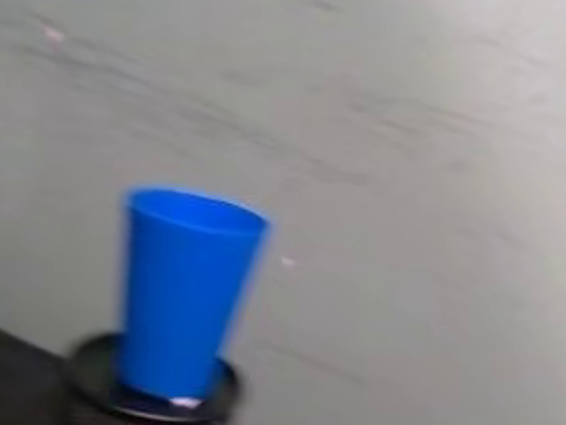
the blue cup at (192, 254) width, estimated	5 centimeters
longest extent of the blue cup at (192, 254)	9 centimeters
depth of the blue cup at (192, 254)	32 centimeters
